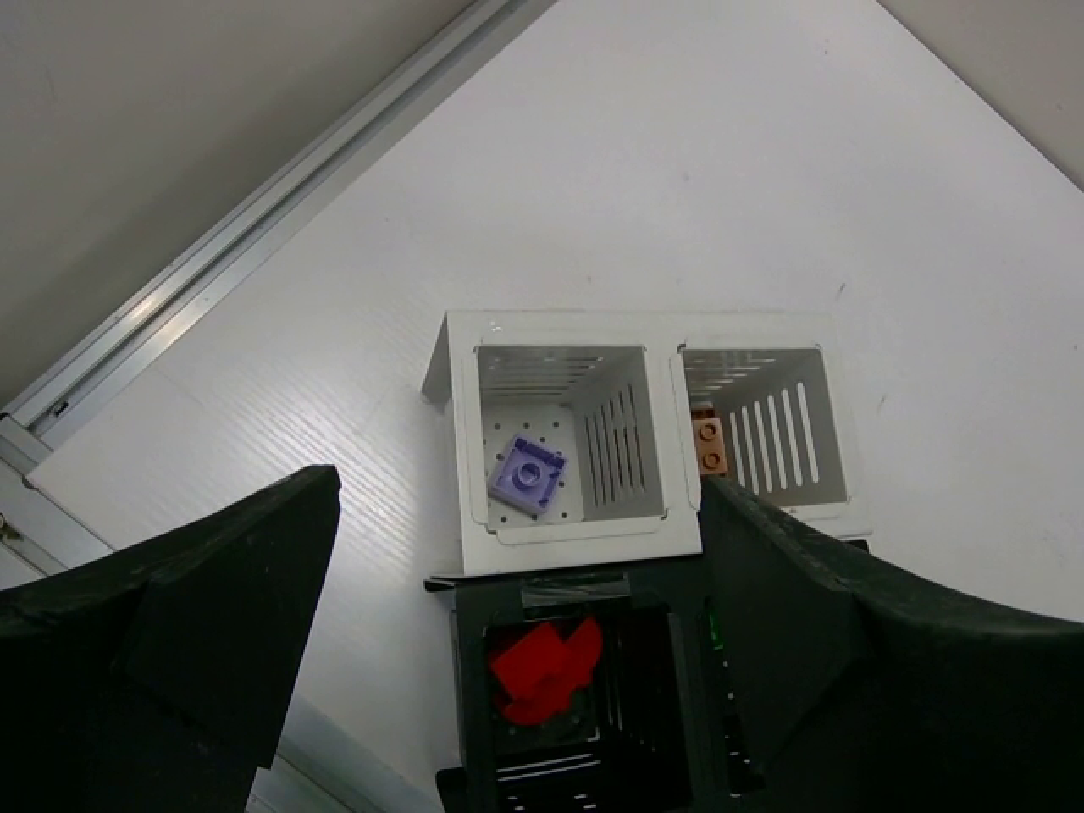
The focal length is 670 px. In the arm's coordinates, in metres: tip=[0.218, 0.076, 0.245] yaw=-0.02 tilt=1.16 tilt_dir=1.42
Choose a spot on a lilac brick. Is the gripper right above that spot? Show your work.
Lilac brick: at (525, 481)
Spot straight below the gripper: (416, 548)
Gap right in the picture: about 0.051 m
Gap up in the picture: about 0.033 m
Picture right, in the arm's axes = (cos(yaw), sin(yaw)) = (cos(-0.02), sin(-0.02)) = (1.000, -0.020)
Picture up, in the arm's axes = (-sin(yaw), cos(yaw)) = (0.020, 1.000)
Move = gap right * picture right + gap up * picture up = 0.051 * (1.000, -0.020) + 0.033 * (0.020, 1.000) = (0.052, 0.032) m
Target = tip + move = (0.218, 0.076) + (0.052, 0.032) = (0.270, 0.108) m
Length of the move = sqrt(0.052^2 + 0.032^2) = 0.061 m
Lined up (within 0.02 m)? 0.061 >= 0.02, so no
